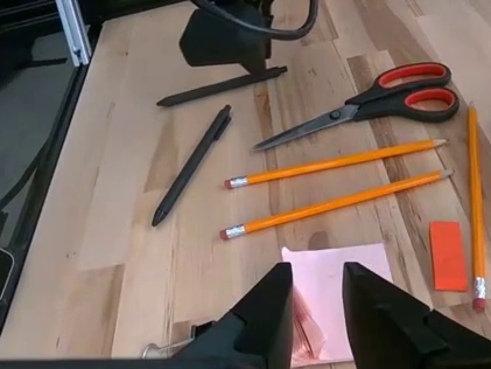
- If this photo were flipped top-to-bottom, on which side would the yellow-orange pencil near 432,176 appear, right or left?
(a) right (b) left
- a
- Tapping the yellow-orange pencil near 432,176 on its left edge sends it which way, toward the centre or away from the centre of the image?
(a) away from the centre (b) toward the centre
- a
